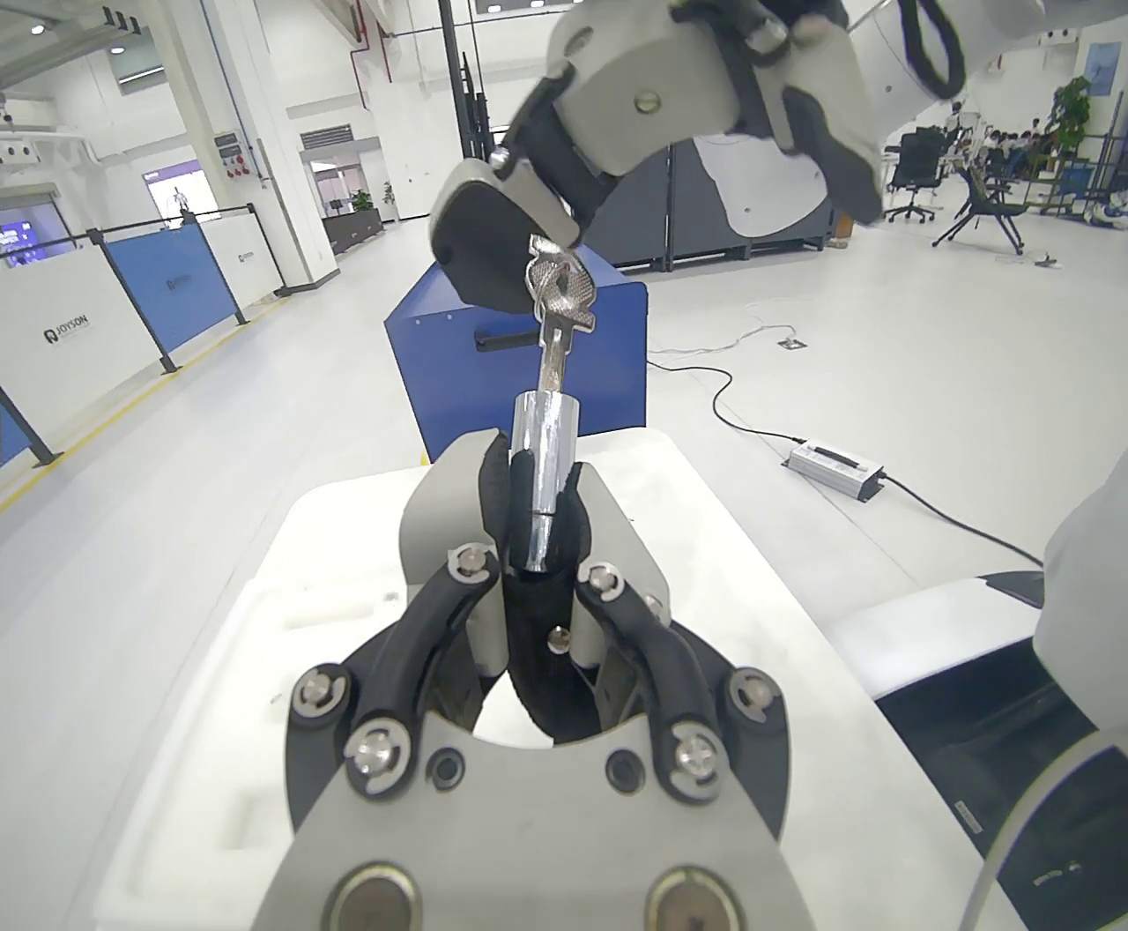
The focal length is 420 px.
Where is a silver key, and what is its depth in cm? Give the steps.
Position in the image: (561, 289)
Edges: (534, 314), (589, 308)
Size in the image = √((589 - 534)² + (314 - 308)²) = 55 px
Real size ≈ 1.7 cm
Depth = focal length · real size / size in the image = 420 · 1.7 / 55 = 13.0 cm
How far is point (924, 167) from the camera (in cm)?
402.3
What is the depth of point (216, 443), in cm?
224.4
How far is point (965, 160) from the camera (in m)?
3.65
